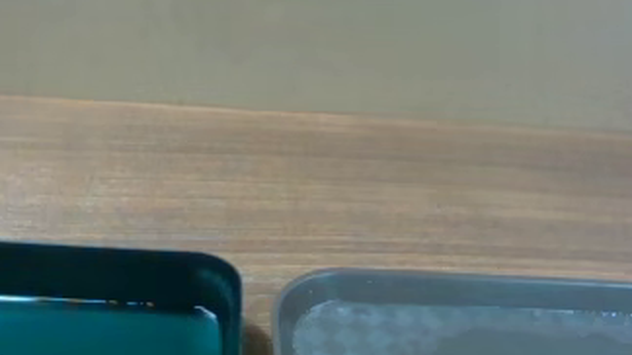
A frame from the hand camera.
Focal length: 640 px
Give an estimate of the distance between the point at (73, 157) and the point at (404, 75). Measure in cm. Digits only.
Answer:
31.6
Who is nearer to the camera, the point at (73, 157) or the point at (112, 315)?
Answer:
point at (112, 315)
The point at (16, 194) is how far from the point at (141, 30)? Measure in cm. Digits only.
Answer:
20.2
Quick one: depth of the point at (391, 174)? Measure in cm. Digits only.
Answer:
53.6
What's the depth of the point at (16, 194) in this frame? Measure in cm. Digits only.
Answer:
43.4
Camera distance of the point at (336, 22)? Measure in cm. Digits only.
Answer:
58.3
